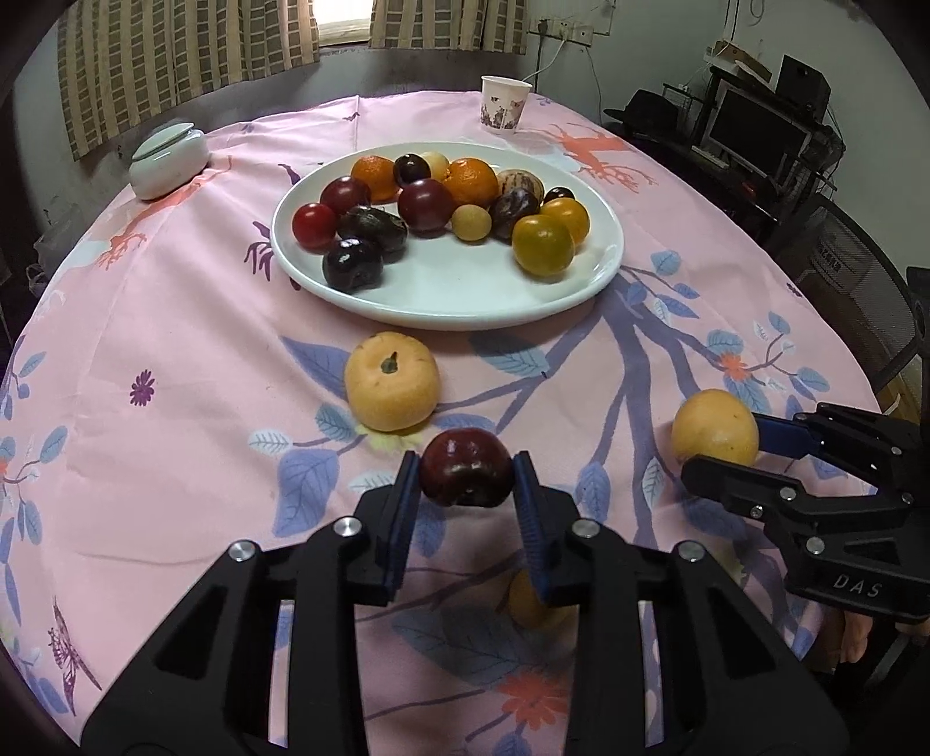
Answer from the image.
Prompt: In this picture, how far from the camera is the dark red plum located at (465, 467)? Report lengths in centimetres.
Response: 11.1 cm

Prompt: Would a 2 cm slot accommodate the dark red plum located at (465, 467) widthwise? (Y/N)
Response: N

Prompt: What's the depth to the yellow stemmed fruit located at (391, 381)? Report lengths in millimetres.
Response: 149 mm

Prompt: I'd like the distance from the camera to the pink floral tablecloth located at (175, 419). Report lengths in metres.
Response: 0.150 m

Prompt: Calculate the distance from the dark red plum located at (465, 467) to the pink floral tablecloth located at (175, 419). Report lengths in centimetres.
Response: 16.7 cm

